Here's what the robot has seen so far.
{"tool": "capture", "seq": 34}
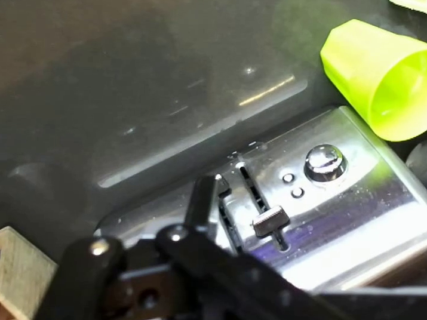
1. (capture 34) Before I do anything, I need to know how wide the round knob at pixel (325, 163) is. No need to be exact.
4 cm.
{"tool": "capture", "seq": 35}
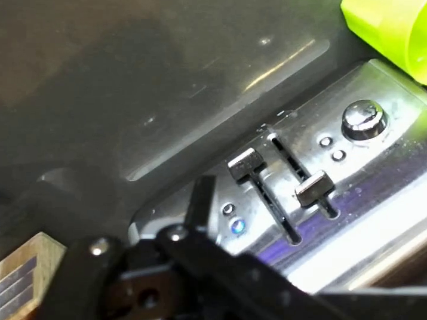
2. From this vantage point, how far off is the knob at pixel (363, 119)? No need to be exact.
35 cm.
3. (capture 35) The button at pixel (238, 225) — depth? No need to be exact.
35 cm.
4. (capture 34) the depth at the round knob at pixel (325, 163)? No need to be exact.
38 cm.
